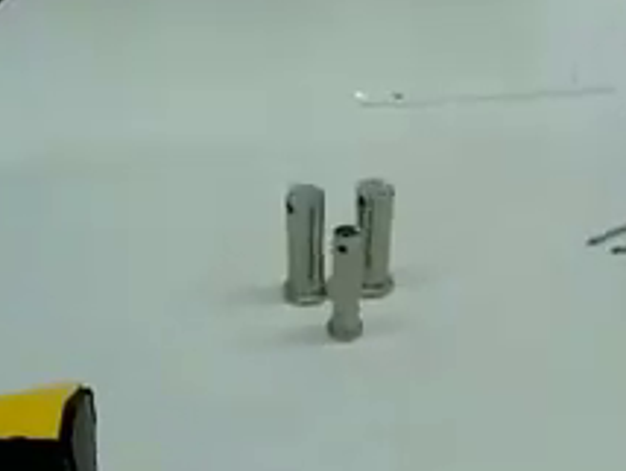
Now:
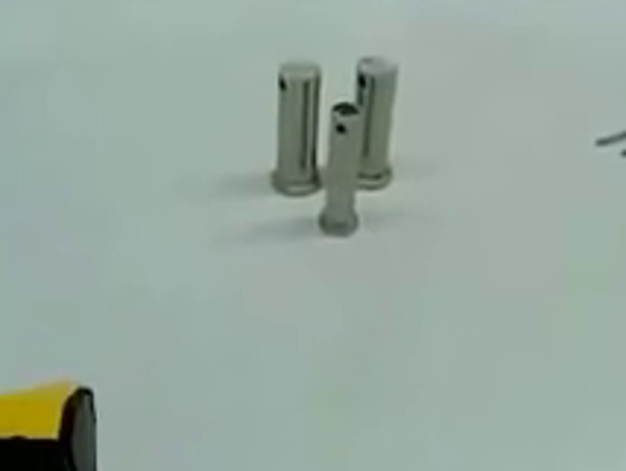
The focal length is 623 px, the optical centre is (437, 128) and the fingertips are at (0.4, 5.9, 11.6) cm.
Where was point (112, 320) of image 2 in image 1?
[129, 416]
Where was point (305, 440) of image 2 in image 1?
out of view
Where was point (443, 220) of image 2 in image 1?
[444, 323]
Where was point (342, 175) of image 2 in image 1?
[346, 288]
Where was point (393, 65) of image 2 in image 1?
[390, 187]
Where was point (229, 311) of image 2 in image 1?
[241, 413]
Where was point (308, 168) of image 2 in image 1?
[316, 281]
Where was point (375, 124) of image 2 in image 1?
[376, 240]
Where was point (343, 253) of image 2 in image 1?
[350, 357]
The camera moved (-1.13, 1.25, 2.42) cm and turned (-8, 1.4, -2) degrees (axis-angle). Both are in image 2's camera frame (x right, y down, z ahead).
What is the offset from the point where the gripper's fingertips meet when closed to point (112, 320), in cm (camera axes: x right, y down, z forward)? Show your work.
In image 1: (129, 416)
Lens distortion: too large to triangulate
Estimated depth ~ 21.4 cm
Right of the camera ~ -12.9 cm
Down from the camera ~ 7.6 cm
Offset = (right, down, depth) - fingertips = (-12.9, 7.6, 21.4) - (0.4, 5.9, 11.6) = (-13.3, 1.7, 9.8) cm
Is that point where the fingertips would close? no
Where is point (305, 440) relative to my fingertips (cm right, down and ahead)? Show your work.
In image 1: out of view, so can't triangulate
Estimated depth ~ 19.1 cm
Right of the camera ~ -4.5 cm
Down from the camera ~ 10.7 cm
Offset = (right, down, depth) - fingertips = (-4.5, 10.7, 19.1) - (0.4, 5.9, 11.6) = (-4.9, 4.8, 7.5) cm
Is that point where the fingertips would close? no
